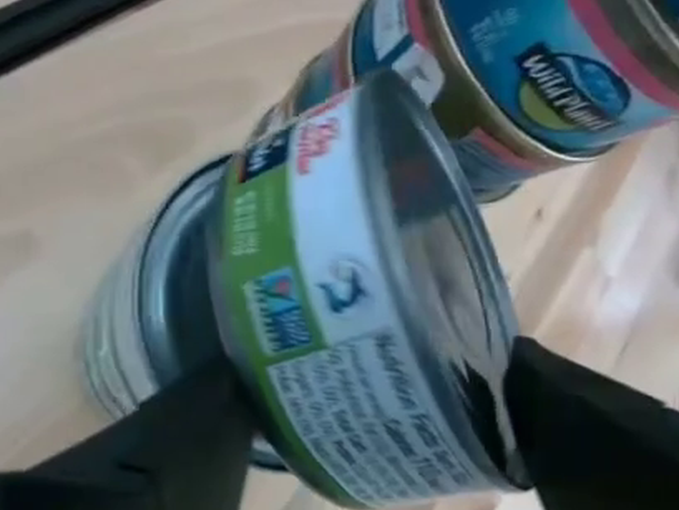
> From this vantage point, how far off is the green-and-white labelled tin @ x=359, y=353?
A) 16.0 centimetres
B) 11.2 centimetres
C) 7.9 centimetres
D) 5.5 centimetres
C
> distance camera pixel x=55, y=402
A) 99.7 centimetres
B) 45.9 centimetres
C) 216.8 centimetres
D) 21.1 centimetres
D
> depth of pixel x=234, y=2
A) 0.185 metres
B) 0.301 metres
B
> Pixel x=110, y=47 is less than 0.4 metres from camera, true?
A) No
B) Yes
B
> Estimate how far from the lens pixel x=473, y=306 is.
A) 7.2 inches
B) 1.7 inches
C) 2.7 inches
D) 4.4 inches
D
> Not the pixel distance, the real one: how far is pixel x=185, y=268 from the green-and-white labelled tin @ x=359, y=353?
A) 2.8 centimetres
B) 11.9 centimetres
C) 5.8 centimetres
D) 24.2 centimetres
C
